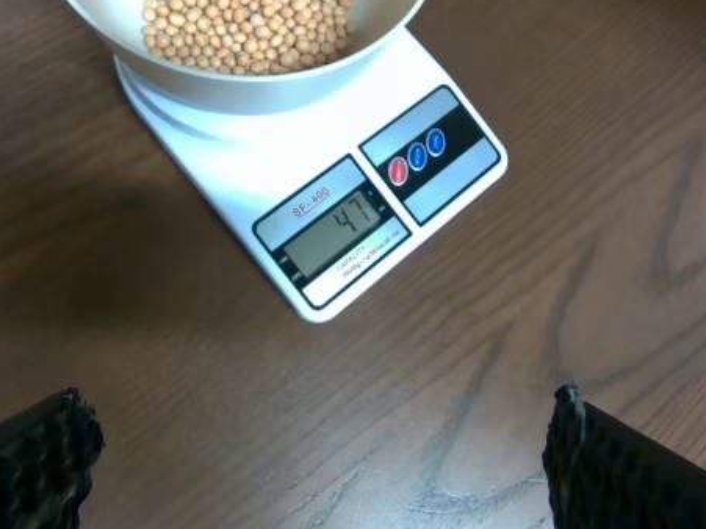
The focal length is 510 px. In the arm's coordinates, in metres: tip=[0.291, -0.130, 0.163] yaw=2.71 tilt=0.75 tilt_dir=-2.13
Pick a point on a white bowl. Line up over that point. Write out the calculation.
White bowl: at (271, 97)
Going straight down, the gripper lands at: (283, 406)
Error right in the image ≈ -0.014 m
Error up in the image ≈ 0.121 m
Image right, in the arm's axes = (cos(yaw), sin(yaw)) = (cos(2.71), sin(2.71)) = (-0.908, 0.418)
Image up, in the arm's axes = (-sin(yaw), cos(yaw)) = (-0.418, -0.908)
Move = error right · image right + error up · image up = -0.014 · (-0.908, 0.418) + 0.121 · (-0.418, -0.908) = (-0.038, -0.116) m
Goal = tip + move = (0.291, -0.130) + (-0.038, -0.116) = (0.253, -0.246) m
Length of the move = √((-0.038)² + (-0.116)²) = 0.122 m
Lined up before moving (within 0.02 m)? 0.122 ≥ 0.02, so no
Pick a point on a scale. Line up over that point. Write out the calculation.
Scale: at (334, 179)
Going straight down, the gripper lands at: (283, 406)
Error right in the image ≈ 0.022 m
Error up in the image ≈ 0.116 m
Image right, in the arm's axes = (cos(yaw), sin(yaw)) = (cos(2.71), sin(2.71)) = (-0.908, 0.418)
Image up, in the arm's axes = (-sin(yaw), cos(yaw)) = (-0.418, -0.908)
Move = error right · image right + error up · image up = 0.022 · (-0.908, 0.418) + 0.116 · (-0.418, -0.908) = (-0.068, -0.096) m
Goal = tip + move = (0.291, -0.130) + (-0.068, -0.096) = (0.223, -0.226) m
Length of the move = √((-0.068)² + (-0.096)²) = 0.118 m
Lined up before moving (within 0.02 m)? 0.118 ≥ 0.02, so no
